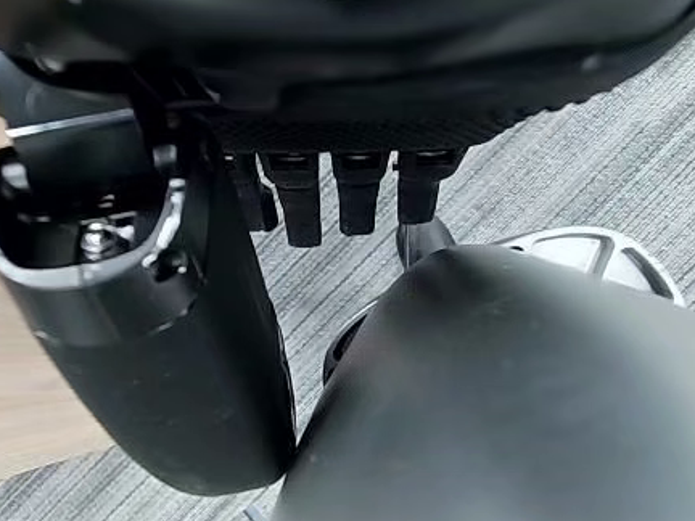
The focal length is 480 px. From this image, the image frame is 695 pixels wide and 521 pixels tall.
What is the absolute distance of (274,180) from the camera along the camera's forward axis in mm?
125

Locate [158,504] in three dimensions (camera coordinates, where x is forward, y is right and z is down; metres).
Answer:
(0.585, -0.239, 0.309)

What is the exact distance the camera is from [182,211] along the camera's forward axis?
0.059m

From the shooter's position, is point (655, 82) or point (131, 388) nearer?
point (131, 388)

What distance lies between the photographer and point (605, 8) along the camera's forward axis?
0.051m

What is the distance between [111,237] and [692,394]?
0.240 ft

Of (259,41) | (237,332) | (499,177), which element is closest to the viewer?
(259,41)

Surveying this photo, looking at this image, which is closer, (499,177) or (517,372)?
(517,372)

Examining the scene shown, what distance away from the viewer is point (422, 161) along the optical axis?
115mm

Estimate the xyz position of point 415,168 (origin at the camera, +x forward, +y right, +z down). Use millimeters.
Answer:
(120, 16, -22)

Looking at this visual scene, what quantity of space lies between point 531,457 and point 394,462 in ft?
0.059

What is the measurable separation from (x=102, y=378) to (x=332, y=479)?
37 mm

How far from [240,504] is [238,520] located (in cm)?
1.8

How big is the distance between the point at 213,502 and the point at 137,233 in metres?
0.617

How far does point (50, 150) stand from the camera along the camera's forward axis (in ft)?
0.191

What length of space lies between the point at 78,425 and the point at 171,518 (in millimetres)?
168

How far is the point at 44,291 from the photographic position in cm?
5.5

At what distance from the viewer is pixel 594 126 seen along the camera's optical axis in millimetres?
597

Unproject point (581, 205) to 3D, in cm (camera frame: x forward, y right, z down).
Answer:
(58.0, 26.4, -6.1)

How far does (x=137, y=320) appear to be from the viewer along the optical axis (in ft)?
0.194

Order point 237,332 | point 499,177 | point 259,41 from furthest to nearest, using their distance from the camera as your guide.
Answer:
point 499,177 > point 237,332 > point 259,41

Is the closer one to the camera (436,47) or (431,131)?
(436,47)

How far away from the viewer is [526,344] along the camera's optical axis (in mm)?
72
